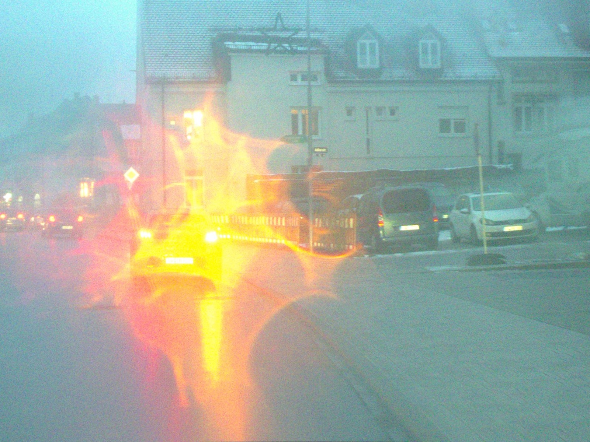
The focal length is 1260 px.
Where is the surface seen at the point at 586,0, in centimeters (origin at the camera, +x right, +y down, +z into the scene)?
(1467, -1102, 6339)

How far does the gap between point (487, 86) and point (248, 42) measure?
36.2 feet

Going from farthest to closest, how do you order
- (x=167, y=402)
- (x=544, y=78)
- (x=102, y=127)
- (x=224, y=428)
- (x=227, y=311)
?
(x=102, y=127) → (x=544, y=78) → (x=227, y=311) → (x=167, y=402) → (x=224, y=428)

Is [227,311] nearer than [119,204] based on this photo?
Yes

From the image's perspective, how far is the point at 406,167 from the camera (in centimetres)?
5700

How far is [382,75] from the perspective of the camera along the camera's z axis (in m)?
56.6

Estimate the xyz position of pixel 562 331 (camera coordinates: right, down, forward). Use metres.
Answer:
(2.88, 1.19, 13.60)

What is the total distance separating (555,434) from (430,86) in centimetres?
4961

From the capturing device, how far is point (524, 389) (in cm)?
994

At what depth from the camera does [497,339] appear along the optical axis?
1339 centimetres

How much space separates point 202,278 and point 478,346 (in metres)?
11.0

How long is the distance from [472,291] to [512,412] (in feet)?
34.6

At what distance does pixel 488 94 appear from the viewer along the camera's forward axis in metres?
57.5

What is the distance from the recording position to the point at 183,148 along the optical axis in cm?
5541

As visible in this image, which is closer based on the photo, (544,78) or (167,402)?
(167,402)

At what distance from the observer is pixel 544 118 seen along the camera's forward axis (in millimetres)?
59767

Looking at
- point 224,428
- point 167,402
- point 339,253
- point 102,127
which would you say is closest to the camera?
point 224,428

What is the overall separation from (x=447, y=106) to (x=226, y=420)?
49.3 m

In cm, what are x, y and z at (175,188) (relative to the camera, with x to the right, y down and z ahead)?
(-616, -169, 6524)

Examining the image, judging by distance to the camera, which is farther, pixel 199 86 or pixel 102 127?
pixel 102 127

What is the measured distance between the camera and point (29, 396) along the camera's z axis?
10043 millimetres

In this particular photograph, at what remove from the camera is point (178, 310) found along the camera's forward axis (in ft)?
76.3

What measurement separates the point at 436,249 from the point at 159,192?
32667mm
